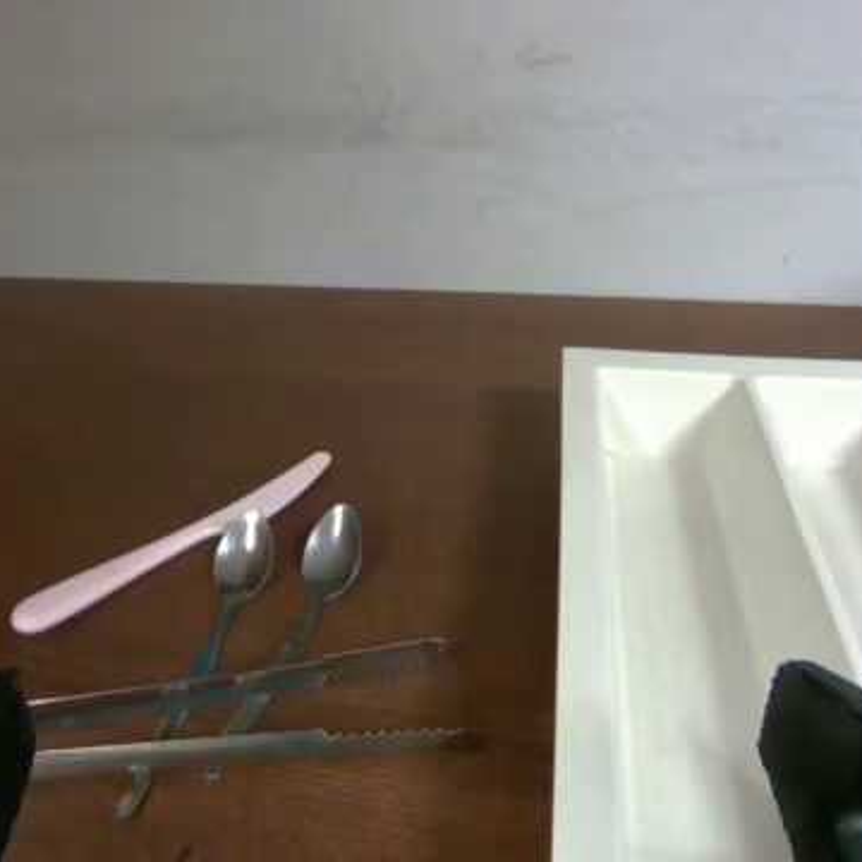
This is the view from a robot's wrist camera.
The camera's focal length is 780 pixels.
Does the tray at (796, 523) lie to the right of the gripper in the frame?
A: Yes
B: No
A: Yes
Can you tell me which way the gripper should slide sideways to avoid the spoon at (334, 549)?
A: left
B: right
B: right
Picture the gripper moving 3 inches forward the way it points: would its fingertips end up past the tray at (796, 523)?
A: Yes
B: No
B: No
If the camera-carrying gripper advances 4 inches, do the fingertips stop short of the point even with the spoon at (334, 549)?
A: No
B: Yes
B: Yes
